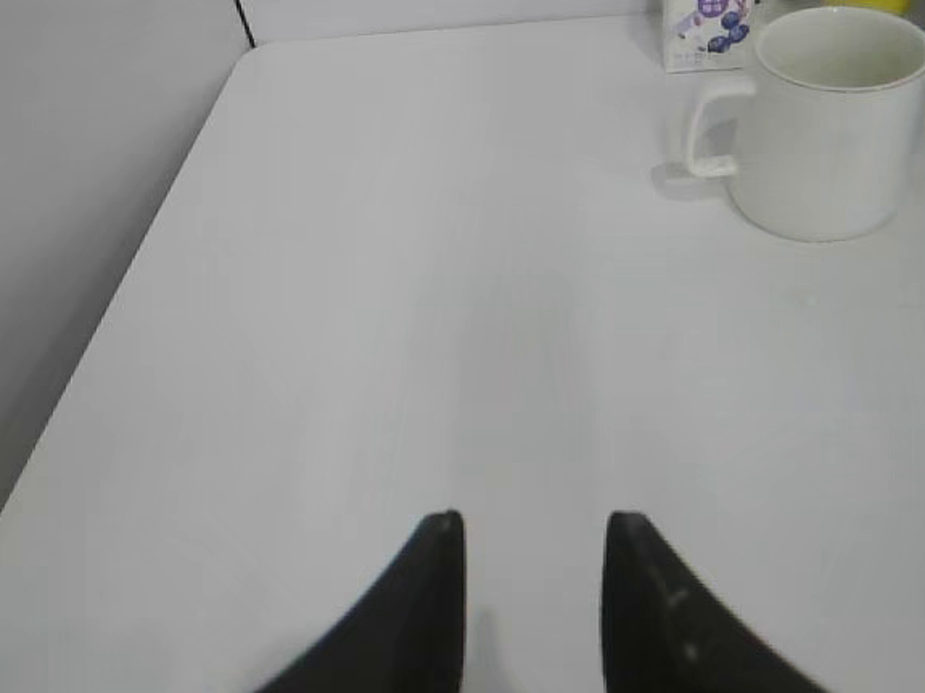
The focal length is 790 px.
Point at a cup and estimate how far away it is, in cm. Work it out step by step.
Location: (826, 121)
Opposite edges: (704, 90), (912, 145)
Size in the image = √((912 − 704)² + (145 − 90)²) = 215 px
Physical size ≈ 10.4 cm
Distance = focal length × physical size / size in the image = 790 × 10.4 / 215 = 38.2 cm
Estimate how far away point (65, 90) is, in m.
0.442
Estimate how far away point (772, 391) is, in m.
0.353
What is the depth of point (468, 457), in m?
0.345
